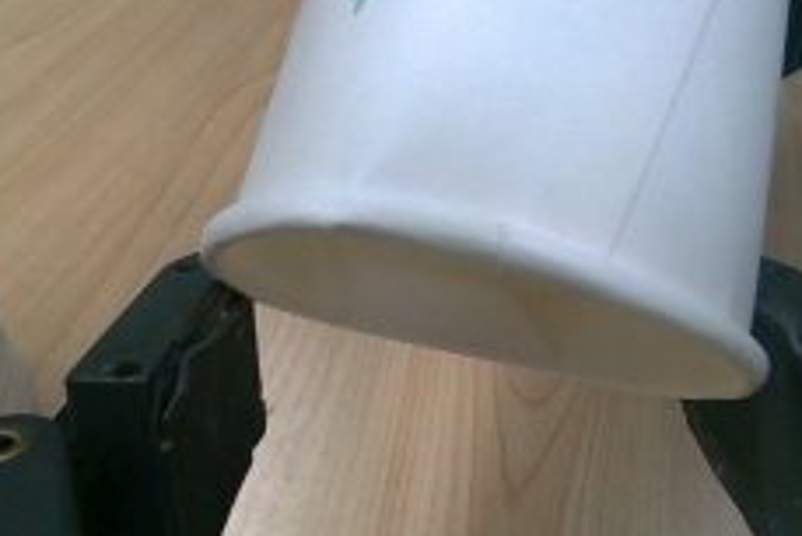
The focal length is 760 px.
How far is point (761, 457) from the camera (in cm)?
9.0
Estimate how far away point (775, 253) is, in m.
0.263
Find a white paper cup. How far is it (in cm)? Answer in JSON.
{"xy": [502, 201], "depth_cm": 6.1}
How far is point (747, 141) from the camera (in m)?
0.070
